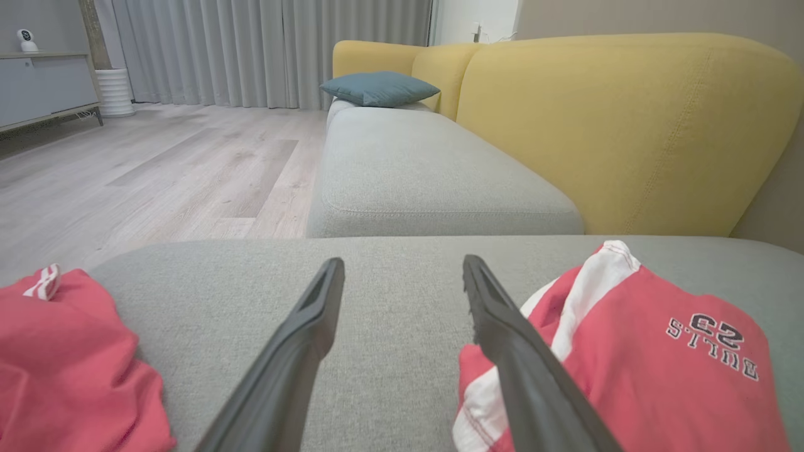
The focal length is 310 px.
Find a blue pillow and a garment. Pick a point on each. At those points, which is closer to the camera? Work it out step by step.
Blue pillow: pixel (386, 88), depth ≈ 151.8 cm
Garment: pixel (662, 353), depth ≈ 19.7 cm
Comparison: 19.7 < 151.8
Closer: garment
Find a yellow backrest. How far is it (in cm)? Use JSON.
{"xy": [646, 118], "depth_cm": 54.2}
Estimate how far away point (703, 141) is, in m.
0.50
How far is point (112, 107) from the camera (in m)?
2.36
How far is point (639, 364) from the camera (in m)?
0.18
